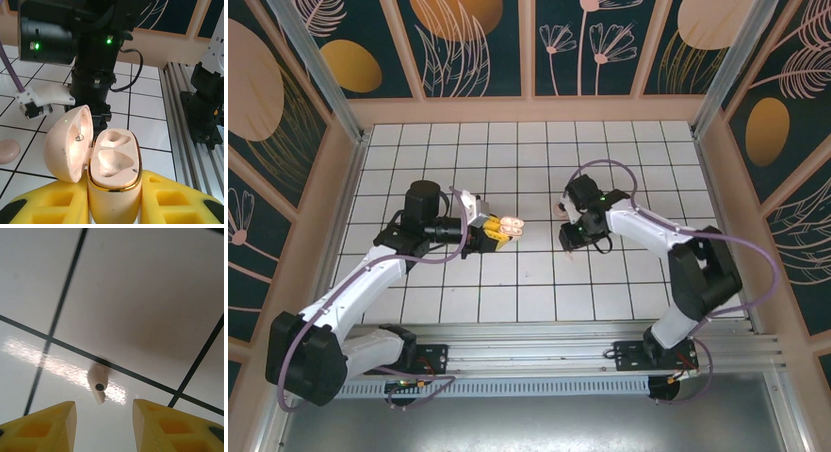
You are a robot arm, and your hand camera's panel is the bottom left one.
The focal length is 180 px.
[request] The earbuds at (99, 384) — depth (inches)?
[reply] ~4.7 inches
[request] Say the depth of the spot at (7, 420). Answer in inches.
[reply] ~6.0 inches
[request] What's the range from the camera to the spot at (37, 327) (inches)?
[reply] ~5.1 inches
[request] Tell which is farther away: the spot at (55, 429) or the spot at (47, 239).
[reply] the spot at (47, 239)
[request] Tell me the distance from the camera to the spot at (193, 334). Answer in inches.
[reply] ~4.8 inches
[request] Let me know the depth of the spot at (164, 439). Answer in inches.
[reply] ~2.3 inches
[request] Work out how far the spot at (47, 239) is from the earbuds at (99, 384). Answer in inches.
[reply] ~3.9 inches
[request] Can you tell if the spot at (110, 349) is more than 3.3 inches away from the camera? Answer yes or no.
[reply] yes
